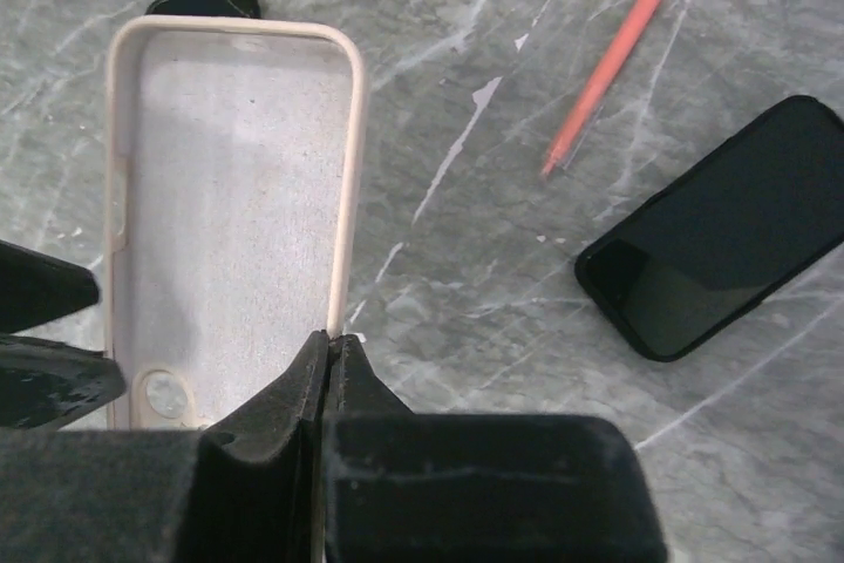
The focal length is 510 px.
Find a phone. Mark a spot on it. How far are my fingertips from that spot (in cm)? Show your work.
Where the fingertips would meet: pixel (336, 343), depth: about 14.9 cm
Phone: pixel (742, 223), depth: about 26.6 cm
Ahead = object depth - fingertip depth = 26.6 - 14.9 = 11.7 cm
Right of the fingertips: about 21.0 cm
Down from the fingertips: about -4.8 cm
Total distance = sqrt(ahead^2 + right^2 + down^2) = sqrt(11.7^2 + 21.0^2 + (-4.8)^2) = 24.5 cm
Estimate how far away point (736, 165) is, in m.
0.268
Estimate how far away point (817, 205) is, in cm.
26.1
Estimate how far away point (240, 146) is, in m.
0.148
